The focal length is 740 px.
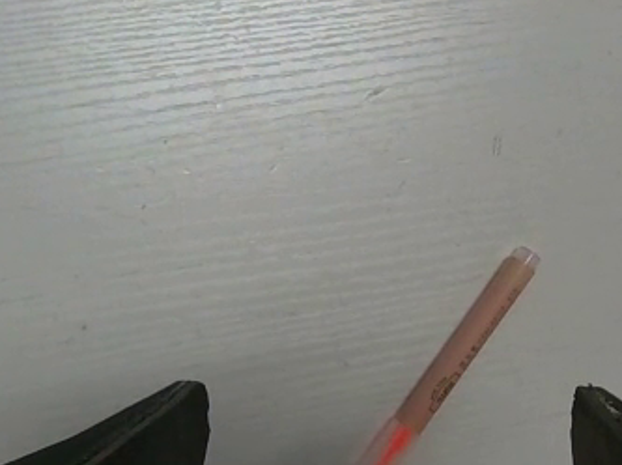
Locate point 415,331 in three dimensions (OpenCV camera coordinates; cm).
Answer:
(3.9, 3.7, 27.2)

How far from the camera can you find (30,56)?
25.2cm

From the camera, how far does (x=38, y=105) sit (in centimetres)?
25.3

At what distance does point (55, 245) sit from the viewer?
25.5 cm

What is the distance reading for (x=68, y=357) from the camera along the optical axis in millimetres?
257

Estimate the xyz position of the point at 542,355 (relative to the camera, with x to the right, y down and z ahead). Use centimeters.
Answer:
(9.2, 4.8, 27.9)

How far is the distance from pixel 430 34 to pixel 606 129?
78mm

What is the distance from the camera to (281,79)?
262 mm

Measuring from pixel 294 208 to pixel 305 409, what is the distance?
74 millimetres

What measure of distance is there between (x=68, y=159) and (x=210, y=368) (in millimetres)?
83

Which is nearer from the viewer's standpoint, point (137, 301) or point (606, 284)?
point (137, 301)

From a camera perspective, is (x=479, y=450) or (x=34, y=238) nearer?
(x=34, y=238)

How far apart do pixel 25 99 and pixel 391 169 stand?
0.121 metres

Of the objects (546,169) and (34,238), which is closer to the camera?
(34,238)

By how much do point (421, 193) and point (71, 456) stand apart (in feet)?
0.613

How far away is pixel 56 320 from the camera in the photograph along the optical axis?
256 mm

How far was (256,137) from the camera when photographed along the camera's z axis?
0.262 m

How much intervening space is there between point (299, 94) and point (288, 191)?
0.034m

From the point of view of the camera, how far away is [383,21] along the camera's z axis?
266mm

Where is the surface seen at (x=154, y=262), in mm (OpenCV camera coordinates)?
(-53, 11, 259)

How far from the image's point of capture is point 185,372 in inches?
10.32
